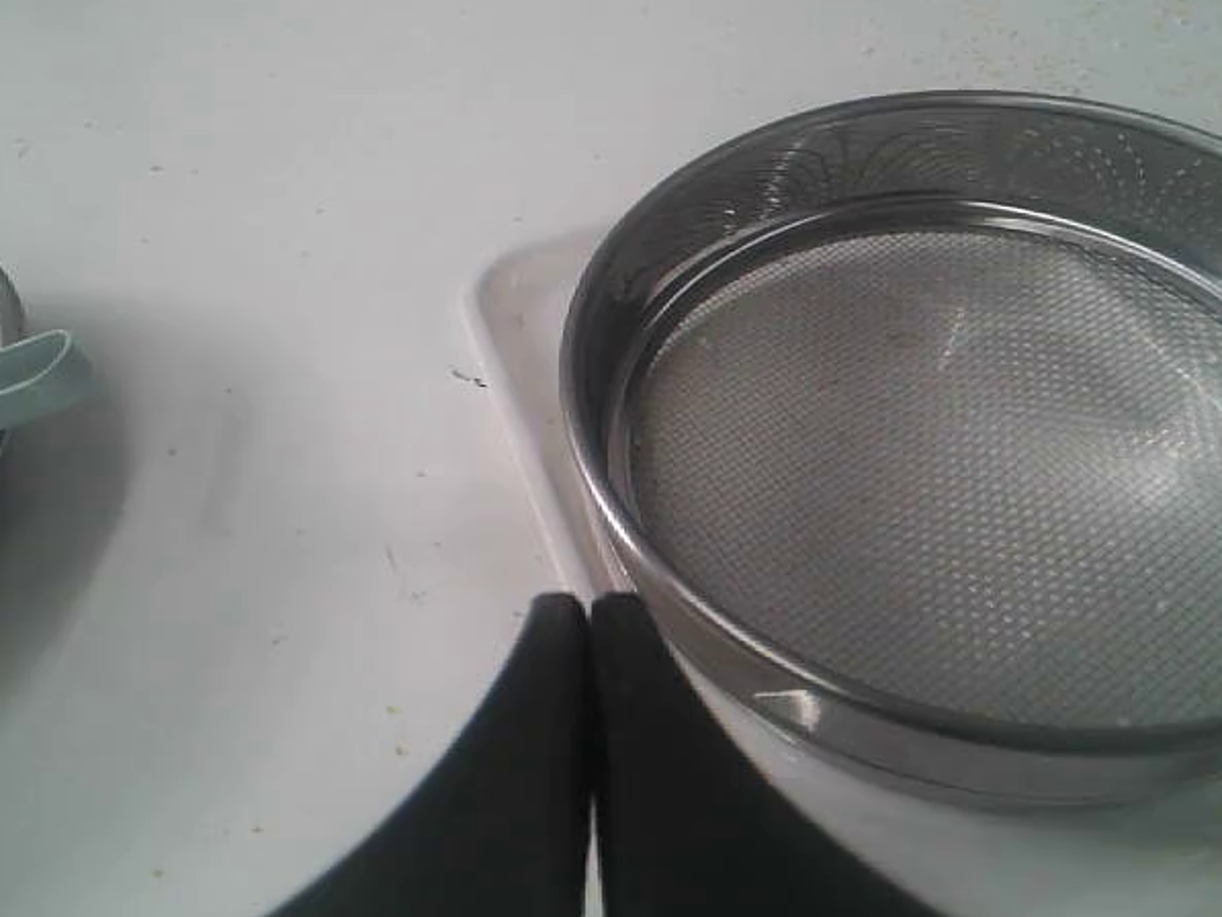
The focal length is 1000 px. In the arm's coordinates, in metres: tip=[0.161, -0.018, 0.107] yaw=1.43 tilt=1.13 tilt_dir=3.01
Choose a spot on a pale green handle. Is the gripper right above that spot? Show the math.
Pale green handle: pixel (3, 387)
Going straight down, the gripper lands: below the picture
Offset right in the picture ≈ -0.147 m
Offset up in the picture ≈ 0.120 m
Picture right, in the arm's axes = (cos(yaw), sin(yaw)) = (cos(1.43), sin(1.43)) = (0.140, 0.990)
Picture up, in the arm's axes = (-sin(yaw), cos(yaw)) = (-0.990, 0.140)
Move = offset right × picture right + offset up × picture up = -0.147 × (0.140, 0.990) + 0.120 × (-0.990, 0.140) = (-0.139, -0.129) m
Target = tip + move = (0.161, -0.018) + (-0.139, -0.129) = (0.022, -0.147) m
Distance to move = √((-0.139)² + (-0.129)²) = 0.190 m
Lined up (within 0.02 m)? 0.190 ≥ 0.02, so no
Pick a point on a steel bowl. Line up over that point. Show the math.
Steel bowl: pixel (1, 303)
Going straight down, the gripper lands: below the picture
Offset right in the picture ≈ -0.171 m
Offset up in the picture ≈ 0.167 m
Picture right, in the arm's axes = (cos(yaw), sin(yaw)) = (cos(1.43), sin(1.43)) = (0.140, 0.990)
Picture up, in the arm's axes = (-sin(yaw), cos(yaw)) = (-0.990, 0.140)
Move = offset right × picture right + offset up × picture up = -0.171 × (0.140, 0.990) + 0.167 × (-0.990, 0.140) = (-0.189, -0.146) m
Target = tip + move = (0.161, -0.018) + (-0.189, -0.146) = (-0.028, -0.164) m
Distance to move = √((-0.189)² + (-0.146)²) = 0.239 m
Lined up to begin with (within 0.02 m)? 0.239 ≥ 0.02, so no
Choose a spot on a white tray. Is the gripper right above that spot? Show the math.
White tray: pixel (518, 344)
Going straight down, the gripper lands: below the picture
Offset right in the picture ≈ -0.022 m
Offset up in the picture ≈ 0.183 m
Picture right, in the arm's axes = (cos(yaw), sin(yaw)) = (cos(1.43), sin(1.43)) = (0.140, 0.990)
Picture up, in the arm's axes = (-sin(yaw), cos(yaw)) = (-0.990, 0.140)
Move = offset right × picture right + offset up × picture up = -0.022 × (0.140, 0.990) + 0.183 × (-0.990, 0.140) = (-0.184, 0.004) m
Target = tip + move = (0.161, -0.018) + (-0.184, 0.004) = (-0.023, -0.014) m
Distance to move = √((-0.184)² + 0.004²) = 0.184 m
Lined up (within 0.02 m)? 0.184 ≥ 0.02, so no
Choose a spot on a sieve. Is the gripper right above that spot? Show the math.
Sieve: pixel (924, 414)
Going straight down, the gripper lands: below the picture
Offset right in the picture ≈ 0.099 m
Offset up in the picture ≈ 0.142 m
Picture right, in the arm's axes = (cos(yaw), sin(yaw)) = (cos(1.43), sin(1.43)) = (0.140, 0.990)
Picture up, in the arm's axes = (-sin(yaw), cos(yaw)) = (-0.990, 0.140)
Move = offset right × picture right + offset up × picture up = 0.099 × (0.140, 0.990) + 0.142 × (-0.990, 0.140) = (-0.127, 0.118) m
Target = tip + move = (0.161, -0.018) + (-0.127, 0.118) = (0.034, 0.100) m
Distance to move = √((-0.127)² + 0.118²) = 0.173 m
Lined up (within 0.02 m)? 0.173 ≥ 0.02, so no
